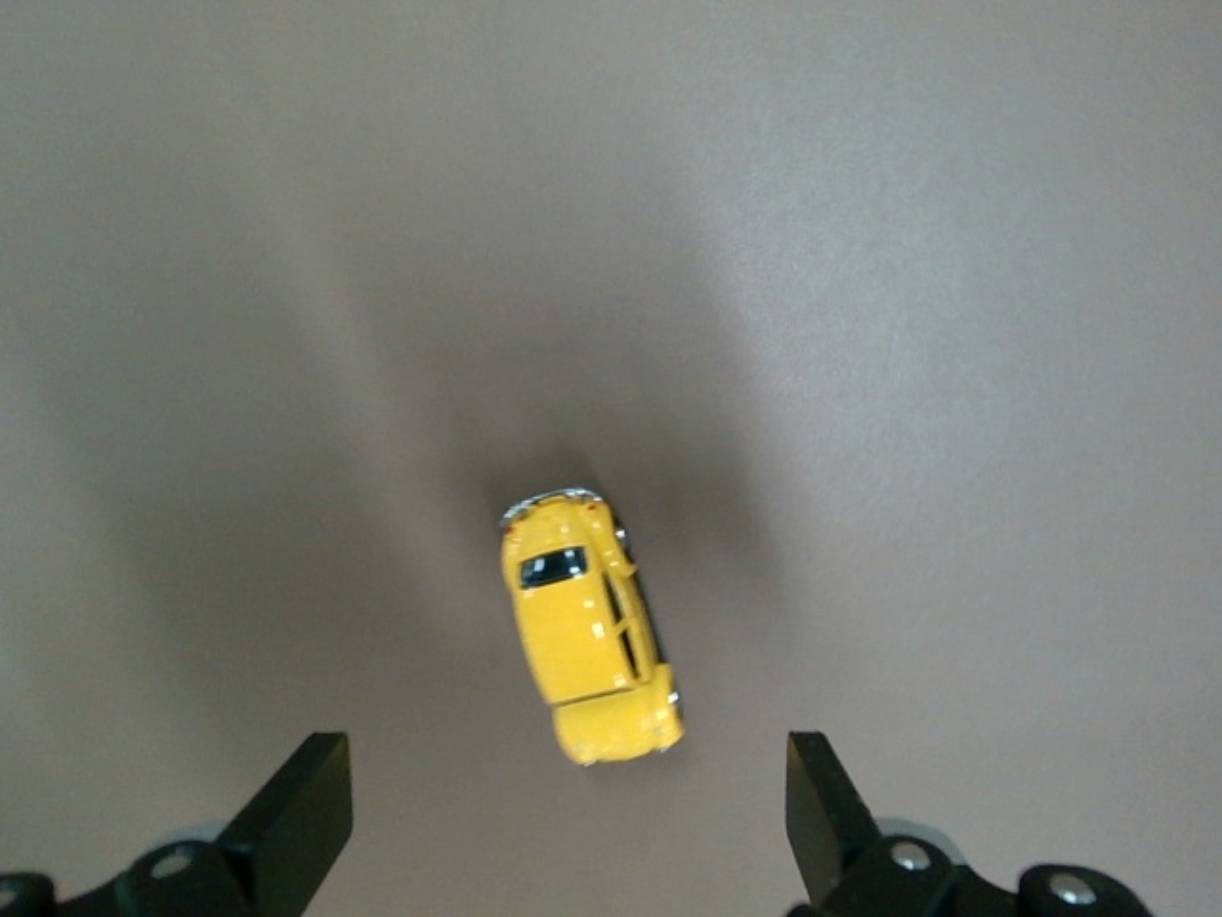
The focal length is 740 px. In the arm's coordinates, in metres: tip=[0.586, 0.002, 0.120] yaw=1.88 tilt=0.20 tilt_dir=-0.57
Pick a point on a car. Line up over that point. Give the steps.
Car: at (583, 650)
Going straight down, the gripper lands at: (641, 555)
Gap right in the image ~ -0.016 m
Gap up in the image ~ -0.023 m
Image right, in the arm's axes = (cos(yaw), sin(yaw)) = (cos(1.88), sin(1.88)) = (-0.304, 0.953)
Image up, in the arm's axes = (-sin(yaw), cos(yaw)) = (-0.953, -0.304)
Move = gap right * image right + gap up * image up = -0.016 * (-0.304, 0.953) + (-0.023) * (-0.953, -0.304) = (0.027, -0.008) m
Goal = tip + move = (0.586, 0.002) + (0.027, -0.008) = (0.613, -0.006) m
Length of the move = sqrt(0.027**2 + (-0.008)**2) = 0.028 m
Lined up before the move (within 0.02 m)? 0.028 >= 0.02, so no
